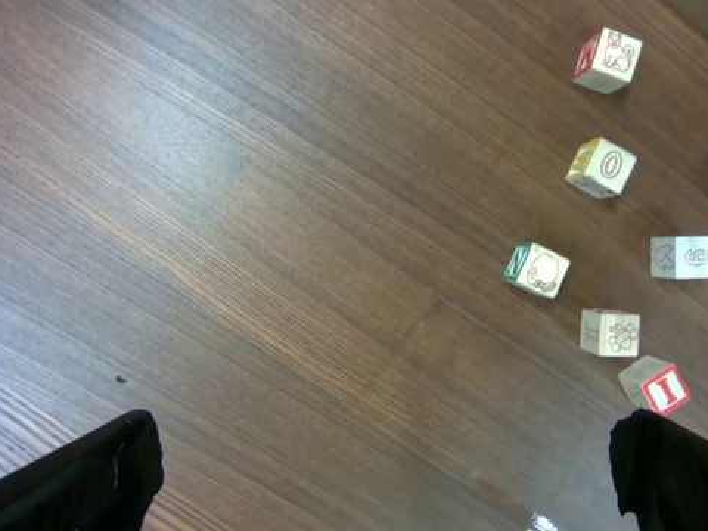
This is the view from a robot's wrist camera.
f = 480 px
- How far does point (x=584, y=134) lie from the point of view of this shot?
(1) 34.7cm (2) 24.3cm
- (1)
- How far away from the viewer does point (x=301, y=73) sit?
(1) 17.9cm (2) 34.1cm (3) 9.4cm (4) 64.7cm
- (2)
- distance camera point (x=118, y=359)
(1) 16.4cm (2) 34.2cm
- (2)
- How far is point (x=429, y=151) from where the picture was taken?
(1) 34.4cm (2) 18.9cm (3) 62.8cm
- (1)
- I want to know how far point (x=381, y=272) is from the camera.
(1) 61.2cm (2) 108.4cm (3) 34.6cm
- (3)
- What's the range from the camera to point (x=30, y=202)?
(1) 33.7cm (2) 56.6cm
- (1)
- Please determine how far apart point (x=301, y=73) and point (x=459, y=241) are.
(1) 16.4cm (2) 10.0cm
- (1)
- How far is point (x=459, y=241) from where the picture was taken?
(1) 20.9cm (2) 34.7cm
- (2)
